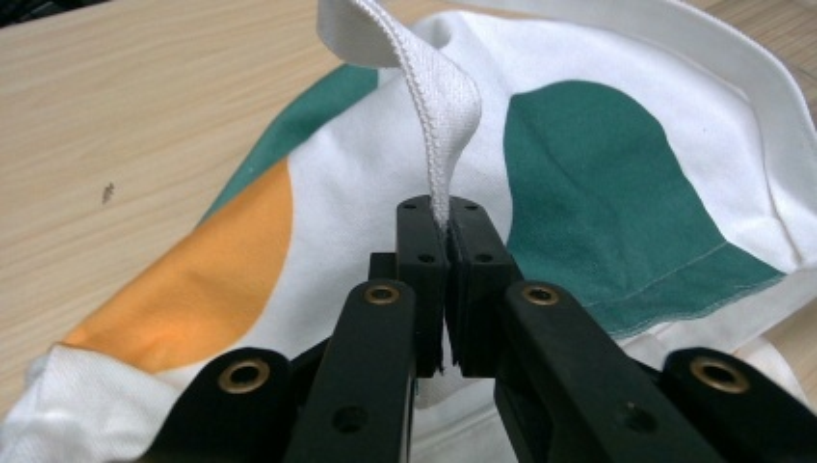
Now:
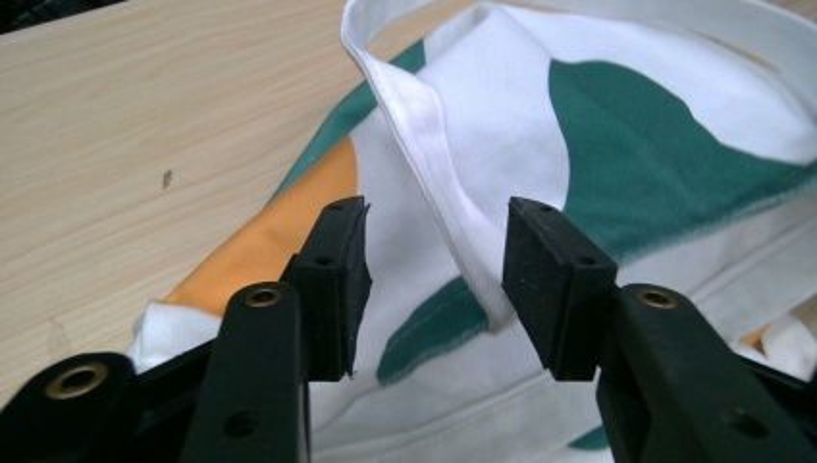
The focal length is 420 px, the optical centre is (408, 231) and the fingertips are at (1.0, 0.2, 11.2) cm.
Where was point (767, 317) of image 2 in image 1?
[732, 345]
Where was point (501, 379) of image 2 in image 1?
[448, 414]
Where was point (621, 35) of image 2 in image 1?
[594, 47]
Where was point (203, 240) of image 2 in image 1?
[139, 259]
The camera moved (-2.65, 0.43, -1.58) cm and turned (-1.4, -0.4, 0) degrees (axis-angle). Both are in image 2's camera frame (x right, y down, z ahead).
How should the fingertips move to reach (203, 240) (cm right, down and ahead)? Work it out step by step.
In image 1: (139, 259)
Lens distortion: small
With the camera's turn undone = (139, 259) rotated by (1.4, 0.4, 0) degrees = (143, 249)
Disparity in x = 143 - 203 = -60 px
Pixels from centre = 143 - 408 = -265 px
Depth = (focal length * move right - pixels from centre * move ahead) / disparity = (420 * (-2.65) - (-265) * (-1.58)) / (-60) = (-1113 - 418.7) / (-60) = -1531.7 / (-60) = 25.5 cm
Right of the camera ~ -12.6 cm
Down from the camera ~ 0.5 cm
Offset = (right, down, depth) - fingertips = (-12.6, 0.5, 25.5) - (1.0, 0.2, 11.2) = (-13.6, 0.3, 14.3) cm
Between the fingers? no
